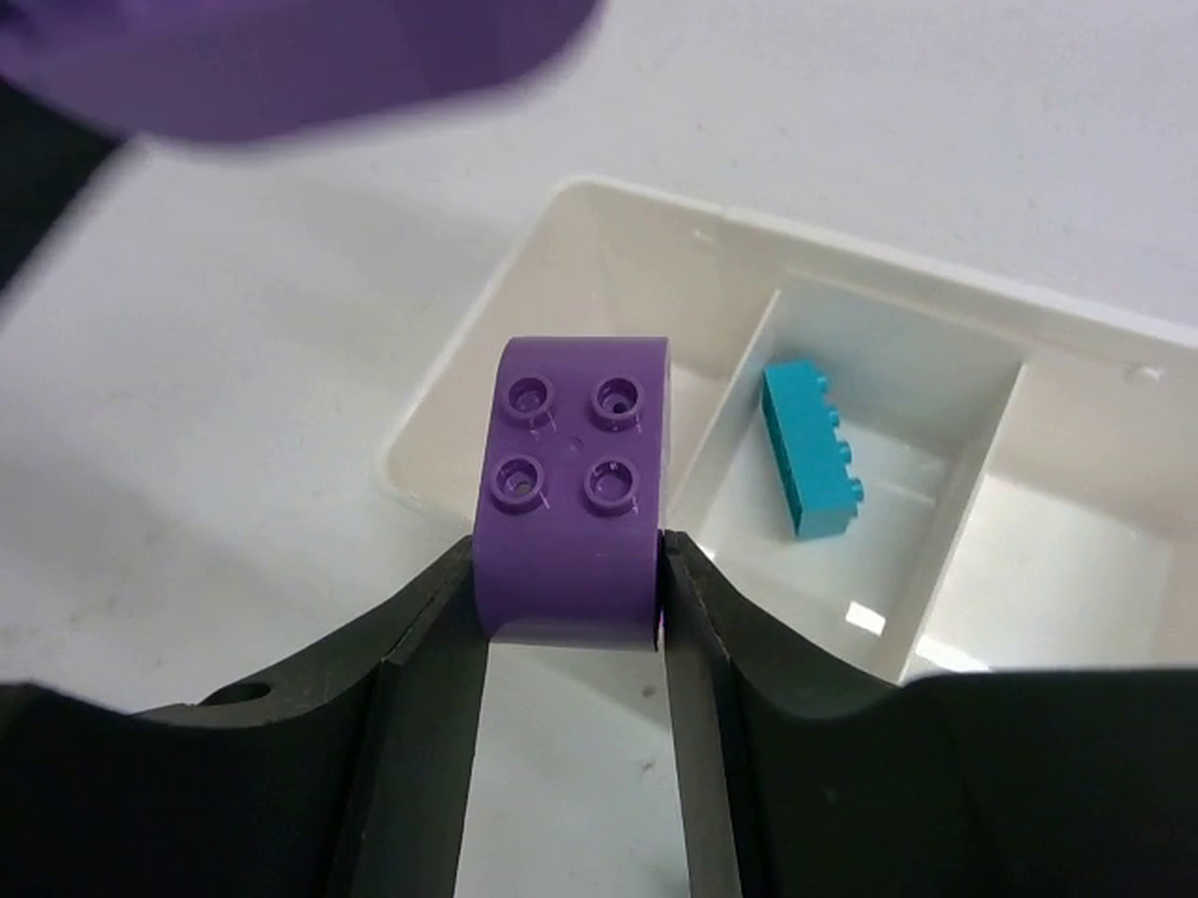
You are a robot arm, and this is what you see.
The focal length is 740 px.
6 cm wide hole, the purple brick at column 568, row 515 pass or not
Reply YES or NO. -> YES.
